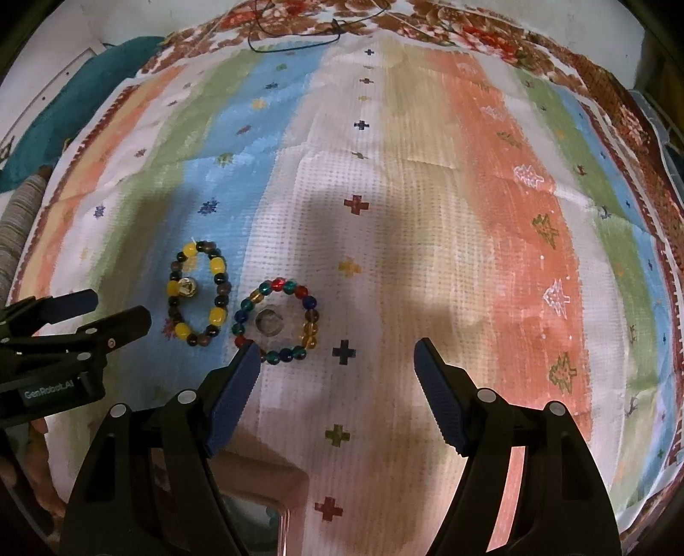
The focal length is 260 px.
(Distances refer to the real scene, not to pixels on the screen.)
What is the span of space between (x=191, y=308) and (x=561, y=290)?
1.043 feet

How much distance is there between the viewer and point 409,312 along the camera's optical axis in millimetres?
174

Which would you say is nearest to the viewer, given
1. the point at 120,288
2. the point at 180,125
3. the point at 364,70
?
the point at 120,288

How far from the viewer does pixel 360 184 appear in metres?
0.212

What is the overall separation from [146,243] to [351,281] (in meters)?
0.207

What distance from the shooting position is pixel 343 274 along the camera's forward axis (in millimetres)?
184

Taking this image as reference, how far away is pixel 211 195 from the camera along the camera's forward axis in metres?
0.223

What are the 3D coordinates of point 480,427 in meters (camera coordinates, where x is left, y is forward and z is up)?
(-0.042, 0.062, -0.045)

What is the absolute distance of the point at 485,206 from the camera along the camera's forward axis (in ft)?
0.663

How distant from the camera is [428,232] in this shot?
0.194 meters

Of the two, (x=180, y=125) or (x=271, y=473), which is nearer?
(x=271, y=473)

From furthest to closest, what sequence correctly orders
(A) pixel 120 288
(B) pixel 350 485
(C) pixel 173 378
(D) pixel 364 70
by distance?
(D) pixel 364 70
(A) pixel 120 288
(C) pixel 173 378
(B) pixel 350 485

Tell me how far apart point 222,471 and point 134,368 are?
0.375 feet

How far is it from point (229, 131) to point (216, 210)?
0.406ft

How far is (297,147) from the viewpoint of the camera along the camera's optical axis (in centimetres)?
23.5

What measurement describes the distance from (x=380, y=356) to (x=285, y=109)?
29.0 centimetres

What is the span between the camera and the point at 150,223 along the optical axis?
0.217 meters

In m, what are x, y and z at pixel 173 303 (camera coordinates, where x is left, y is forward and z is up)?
(0.139, 0.186, -0.019)

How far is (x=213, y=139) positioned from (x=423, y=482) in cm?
38.7

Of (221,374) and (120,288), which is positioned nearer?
(221,374)

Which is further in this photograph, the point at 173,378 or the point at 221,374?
the point at 173,378

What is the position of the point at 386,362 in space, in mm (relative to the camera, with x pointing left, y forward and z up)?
(-29, 162, -53)

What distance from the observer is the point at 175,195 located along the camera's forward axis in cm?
22.8
